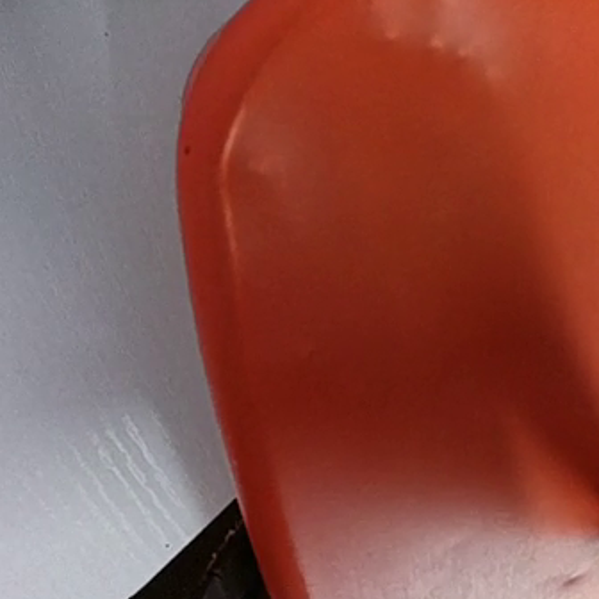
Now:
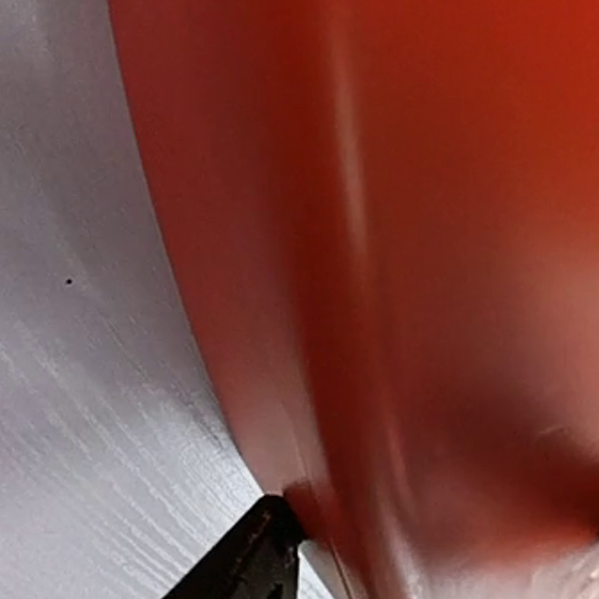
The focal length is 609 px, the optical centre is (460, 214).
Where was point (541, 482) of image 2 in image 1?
on the gripper
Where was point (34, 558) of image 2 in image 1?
out of view
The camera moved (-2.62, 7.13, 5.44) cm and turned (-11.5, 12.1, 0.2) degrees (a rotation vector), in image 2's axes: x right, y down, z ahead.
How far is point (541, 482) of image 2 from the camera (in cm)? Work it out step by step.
Same point in image 1: it moves with the camera, so can't triangulate
Depth ≈ 7.7 cm
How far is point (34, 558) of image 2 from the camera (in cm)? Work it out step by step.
Same point in image 1: out of view, so can't triangulate
Depth ≈ 9.4 cm
